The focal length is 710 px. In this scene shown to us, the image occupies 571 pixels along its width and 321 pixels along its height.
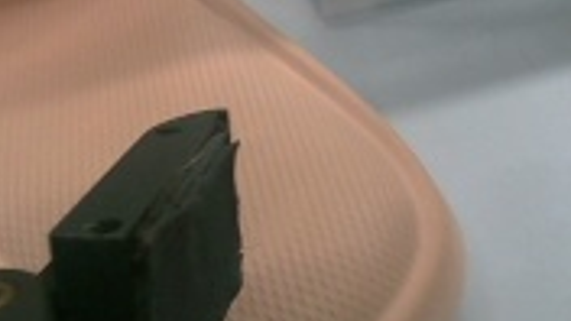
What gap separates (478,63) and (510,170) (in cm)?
3.9

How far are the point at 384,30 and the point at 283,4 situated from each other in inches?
1.27

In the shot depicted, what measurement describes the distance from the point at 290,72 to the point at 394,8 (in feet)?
0.228

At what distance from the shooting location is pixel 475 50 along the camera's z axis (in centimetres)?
20.4

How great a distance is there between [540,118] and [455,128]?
0.024 metres

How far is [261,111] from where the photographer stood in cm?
15.6

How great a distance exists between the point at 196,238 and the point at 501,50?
144 mm

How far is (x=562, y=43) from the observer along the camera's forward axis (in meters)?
0.203

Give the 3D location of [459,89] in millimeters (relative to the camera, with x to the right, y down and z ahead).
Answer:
(49, -20, 195)

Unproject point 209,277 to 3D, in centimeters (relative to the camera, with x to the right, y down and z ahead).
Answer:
(-0.9, 1.5, 9.3)

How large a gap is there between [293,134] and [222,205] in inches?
2.22

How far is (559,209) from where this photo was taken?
6.65 inches

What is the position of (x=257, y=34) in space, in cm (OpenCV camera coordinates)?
(-0.6, -3.0, 17.1)

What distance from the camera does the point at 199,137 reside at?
99 mm

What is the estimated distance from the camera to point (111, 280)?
0.247ft

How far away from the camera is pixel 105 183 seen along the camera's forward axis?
8.8cm

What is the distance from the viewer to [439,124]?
18.8cm

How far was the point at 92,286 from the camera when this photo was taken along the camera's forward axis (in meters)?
0.076
